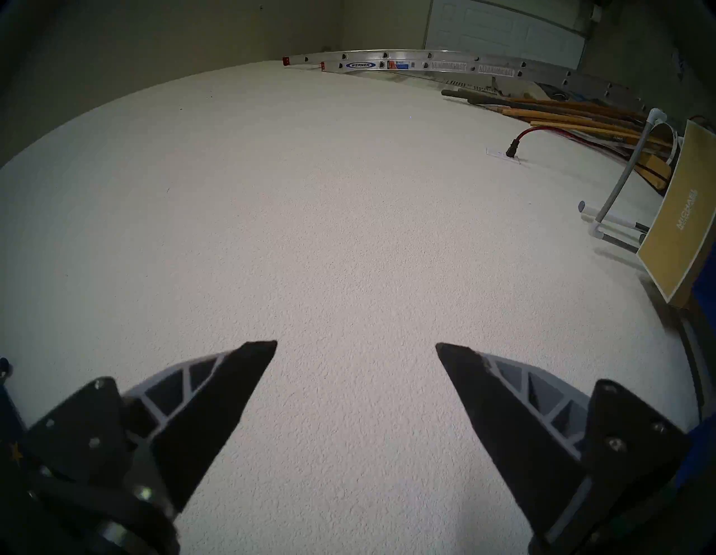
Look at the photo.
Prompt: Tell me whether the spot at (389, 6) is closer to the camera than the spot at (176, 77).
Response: nope

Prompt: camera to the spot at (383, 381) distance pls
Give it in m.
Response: 0.283

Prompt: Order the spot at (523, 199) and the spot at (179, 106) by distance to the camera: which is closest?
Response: spot at (523, 199)

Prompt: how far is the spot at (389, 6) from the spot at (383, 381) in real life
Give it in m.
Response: 4.555

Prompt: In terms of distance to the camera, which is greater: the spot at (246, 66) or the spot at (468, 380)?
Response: spot at (246, 66)

